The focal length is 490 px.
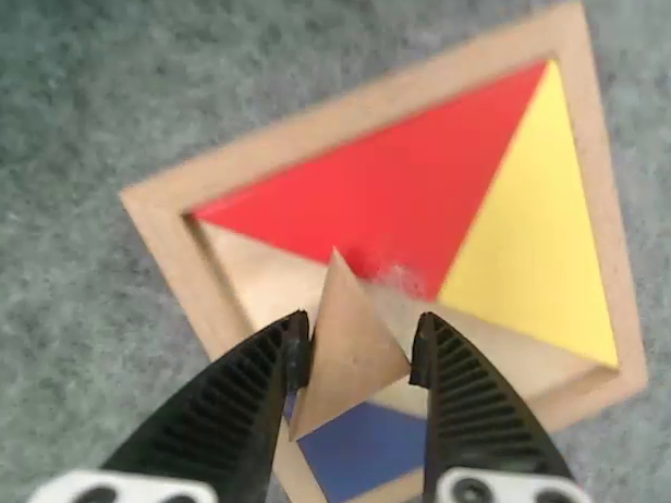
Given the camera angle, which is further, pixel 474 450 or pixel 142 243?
pixel 142 243

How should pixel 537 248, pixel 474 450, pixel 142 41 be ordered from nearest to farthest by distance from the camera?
pixel 474 450
pixel 142 41
pixel 537 248

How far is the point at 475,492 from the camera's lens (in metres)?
0.07

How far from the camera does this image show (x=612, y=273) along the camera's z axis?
145mm

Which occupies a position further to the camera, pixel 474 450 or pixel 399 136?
pixel 399 136

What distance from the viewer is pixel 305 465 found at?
5.78 inches

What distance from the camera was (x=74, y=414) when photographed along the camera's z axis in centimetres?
13.9

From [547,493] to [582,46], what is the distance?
10.5 centimetres

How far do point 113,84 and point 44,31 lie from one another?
17 mm

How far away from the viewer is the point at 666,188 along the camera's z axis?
15.1cm

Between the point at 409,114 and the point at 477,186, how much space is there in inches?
1.05

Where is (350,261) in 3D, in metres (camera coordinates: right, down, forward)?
(0.004, 0.003, 0.128)

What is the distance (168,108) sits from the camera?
4.71 inches

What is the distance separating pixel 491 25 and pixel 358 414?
0.11m

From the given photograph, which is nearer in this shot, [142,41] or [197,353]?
[142,41]

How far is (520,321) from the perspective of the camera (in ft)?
0.47

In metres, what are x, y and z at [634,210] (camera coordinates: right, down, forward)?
(0.093, -0.013, 0.151)

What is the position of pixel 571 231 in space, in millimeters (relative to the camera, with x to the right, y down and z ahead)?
(67, -6, 137)

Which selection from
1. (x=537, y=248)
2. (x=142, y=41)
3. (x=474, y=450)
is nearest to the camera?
(x=474, y=450)

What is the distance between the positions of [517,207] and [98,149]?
108 mm

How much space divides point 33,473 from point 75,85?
0.11 m

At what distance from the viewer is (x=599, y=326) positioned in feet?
0.49

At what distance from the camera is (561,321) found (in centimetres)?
14.7
